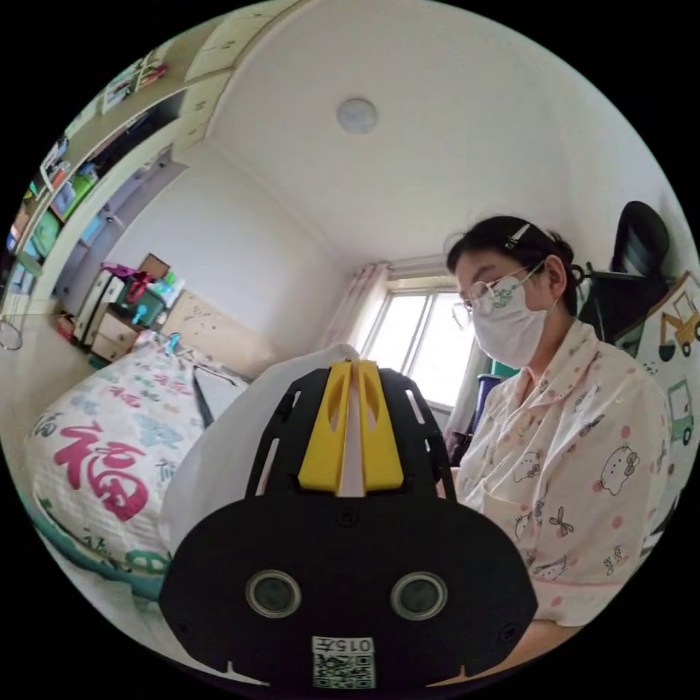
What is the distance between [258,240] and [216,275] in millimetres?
902

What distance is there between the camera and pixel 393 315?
3561 mm

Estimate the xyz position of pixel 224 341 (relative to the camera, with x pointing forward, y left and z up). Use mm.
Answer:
(2710, 1893, 237)

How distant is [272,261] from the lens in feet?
10.080

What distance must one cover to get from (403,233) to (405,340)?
169.3cm

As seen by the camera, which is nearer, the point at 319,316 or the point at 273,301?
the point at 273,301

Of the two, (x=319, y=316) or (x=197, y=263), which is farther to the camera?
(x=319, y=316)

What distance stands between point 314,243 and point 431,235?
2152 millimetres

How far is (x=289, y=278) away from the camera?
3347 millimetres

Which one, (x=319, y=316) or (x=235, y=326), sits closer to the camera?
(x=235, y=326)

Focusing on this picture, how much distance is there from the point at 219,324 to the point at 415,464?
10.781 feet

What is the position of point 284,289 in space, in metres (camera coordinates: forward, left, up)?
(3.340, 1.166, 1.189)

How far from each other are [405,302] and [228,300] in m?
2.945

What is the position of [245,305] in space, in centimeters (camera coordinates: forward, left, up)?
(290.7, 167.1, 81.0)

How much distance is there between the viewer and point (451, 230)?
7.588 ft

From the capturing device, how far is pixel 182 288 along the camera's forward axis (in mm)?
2171

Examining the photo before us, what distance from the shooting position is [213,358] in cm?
242.1

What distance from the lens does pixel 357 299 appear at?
358.9 centimetres

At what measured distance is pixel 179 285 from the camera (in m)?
2.119

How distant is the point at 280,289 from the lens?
3282 mm

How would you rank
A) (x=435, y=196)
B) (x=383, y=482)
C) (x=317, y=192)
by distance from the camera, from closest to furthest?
(x=383, y=482) < (x=435, y=196) < (x=317, y=192)

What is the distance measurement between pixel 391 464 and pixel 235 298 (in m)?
3.392

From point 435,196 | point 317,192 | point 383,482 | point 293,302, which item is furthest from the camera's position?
point 293,302
